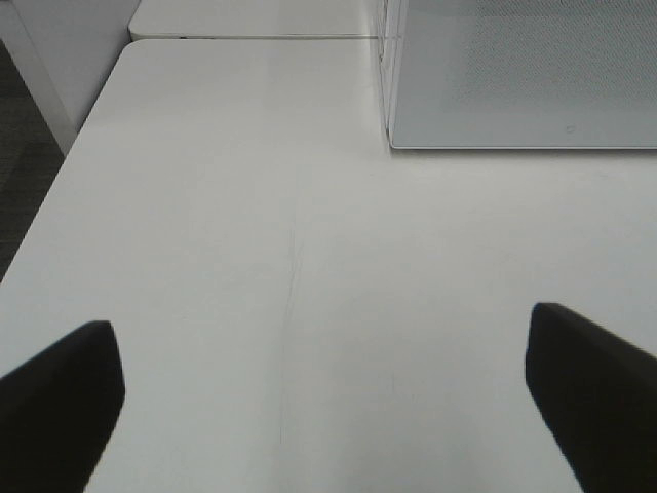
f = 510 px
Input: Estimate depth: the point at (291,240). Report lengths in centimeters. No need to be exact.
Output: ~47 cm
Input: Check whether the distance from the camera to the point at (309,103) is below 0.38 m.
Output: No
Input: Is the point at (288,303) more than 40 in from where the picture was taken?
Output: No
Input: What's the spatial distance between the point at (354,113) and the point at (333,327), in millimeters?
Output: ~284 mm
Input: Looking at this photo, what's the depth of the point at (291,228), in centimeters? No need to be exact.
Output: ~48 cm
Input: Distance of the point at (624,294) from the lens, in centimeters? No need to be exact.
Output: ~42 cm
